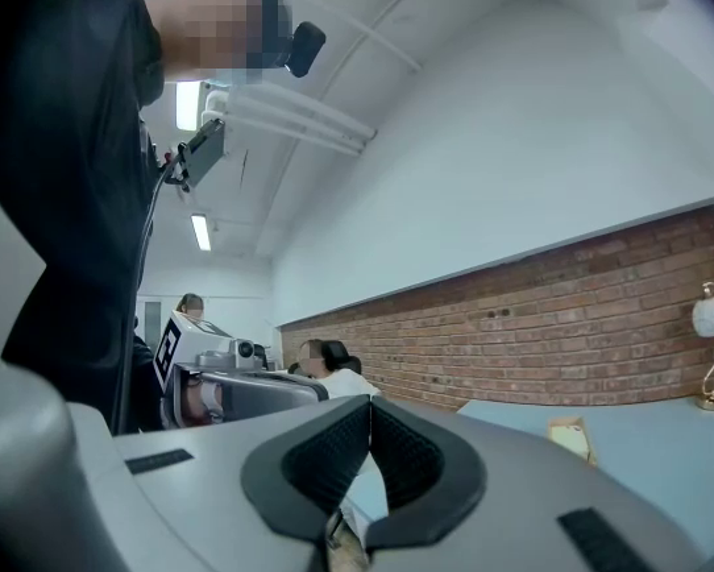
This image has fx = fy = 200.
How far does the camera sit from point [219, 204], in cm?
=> about 256.1 centimeters
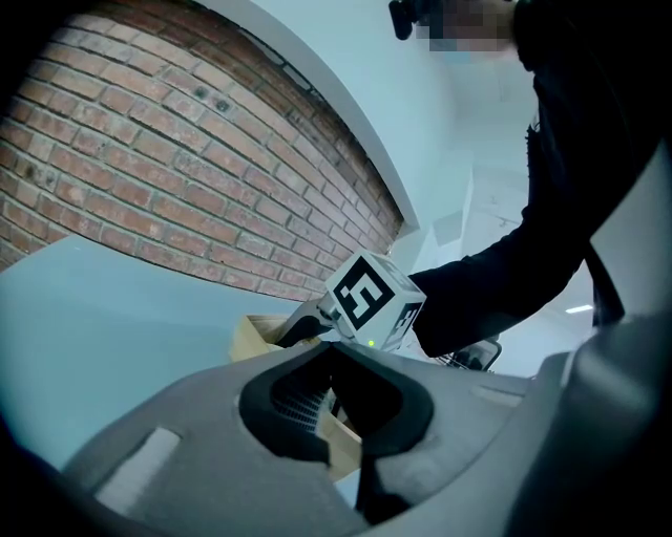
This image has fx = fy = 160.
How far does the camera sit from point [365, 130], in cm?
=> about 42.9 centimeters
